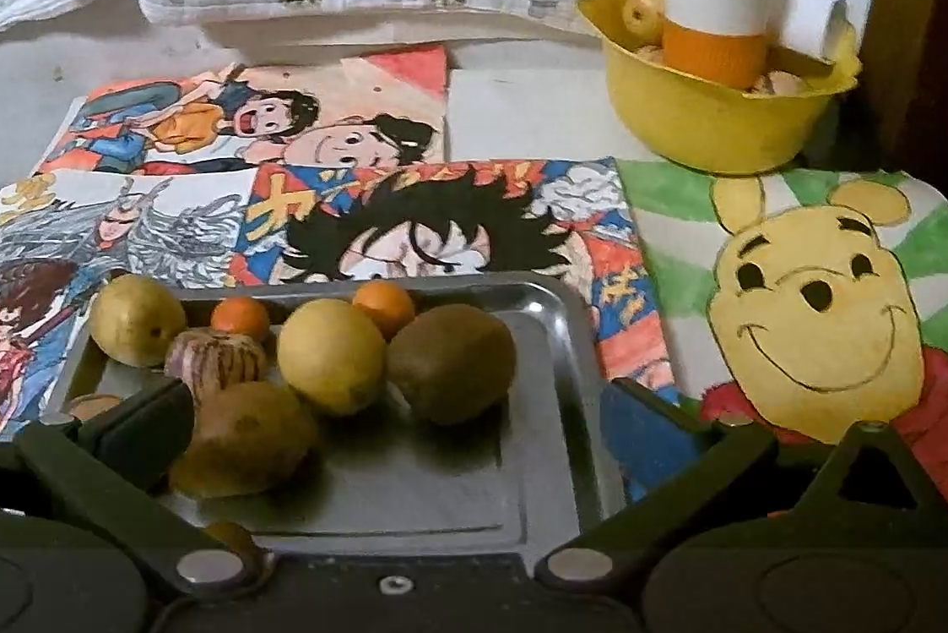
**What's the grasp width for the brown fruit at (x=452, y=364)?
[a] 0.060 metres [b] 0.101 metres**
a

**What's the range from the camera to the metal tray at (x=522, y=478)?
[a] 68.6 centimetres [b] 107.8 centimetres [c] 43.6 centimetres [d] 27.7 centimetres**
d

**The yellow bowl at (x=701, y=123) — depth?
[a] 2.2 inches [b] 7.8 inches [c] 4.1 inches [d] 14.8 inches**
d

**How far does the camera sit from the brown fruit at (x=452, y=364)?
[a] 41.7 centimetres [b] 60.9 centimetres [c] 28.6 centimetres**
c

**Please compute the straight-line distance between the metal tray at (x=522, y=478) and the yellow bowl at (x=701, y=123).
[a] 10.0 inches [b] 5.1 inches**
a

